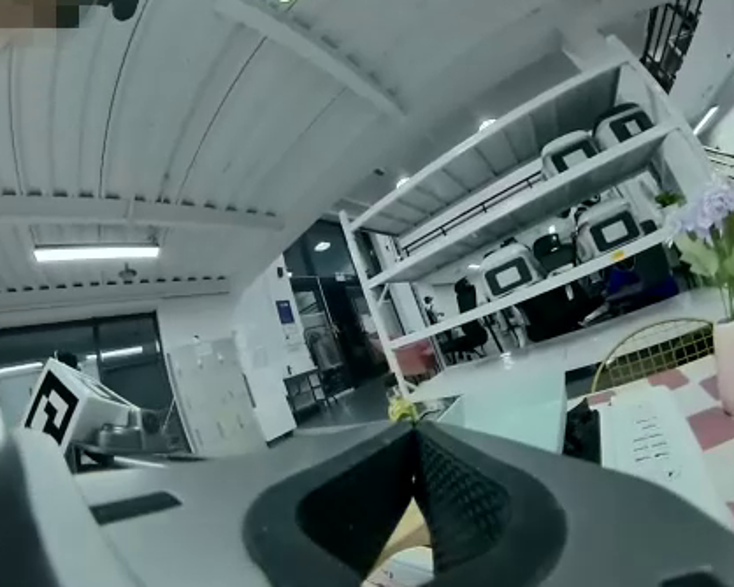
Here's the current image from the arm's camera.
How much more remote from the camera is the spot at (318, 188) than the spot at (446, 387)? About 1.39 m
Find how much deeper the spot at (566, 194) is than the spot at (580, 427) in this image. About 0.87 m
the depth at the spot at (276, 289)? About 5.33 m
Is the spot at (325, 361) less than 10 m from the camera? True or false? True
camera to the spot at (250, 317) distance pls About 4.66 m
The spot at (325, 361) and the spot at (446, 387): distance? About 4.13 m
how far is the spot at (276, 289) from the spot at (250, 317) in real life About 0.88 m
